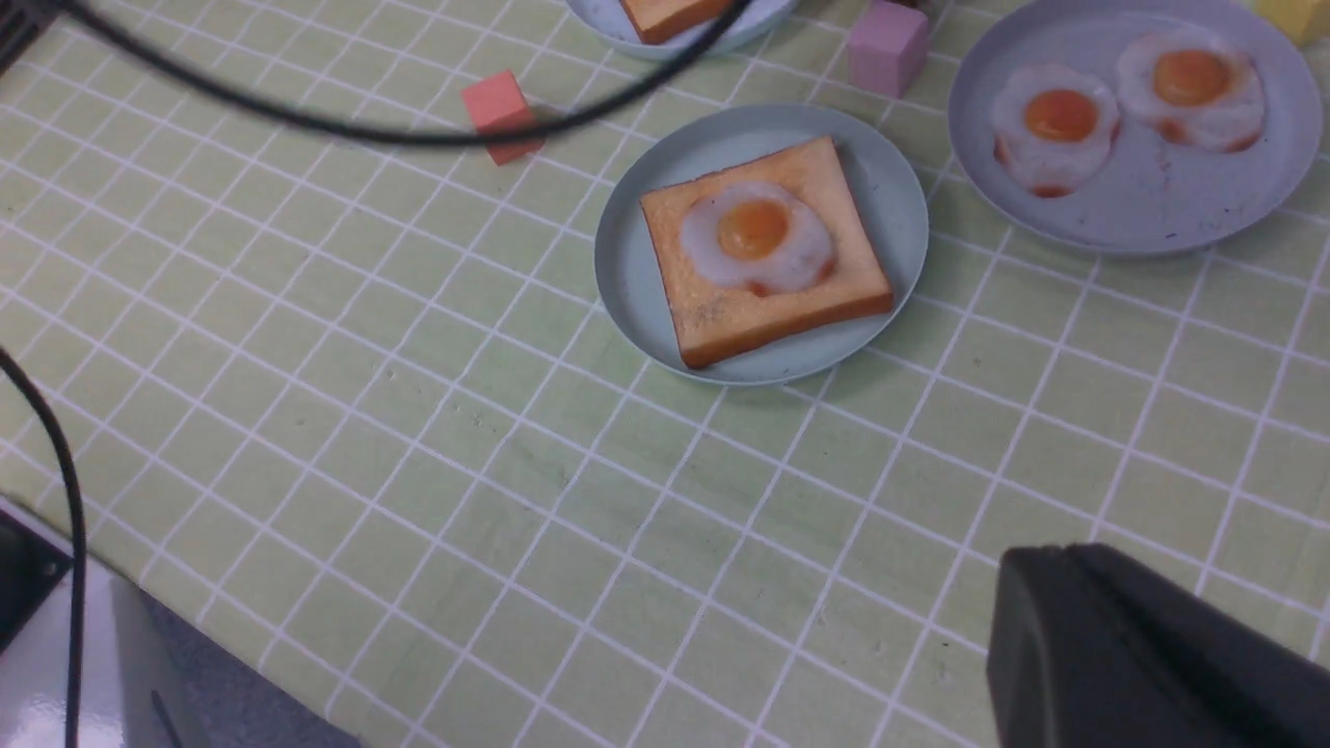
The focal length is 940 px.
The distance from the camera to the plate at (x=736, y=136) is 57.3 cm.
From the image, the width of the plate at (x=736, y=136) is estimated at 18.8 cm.
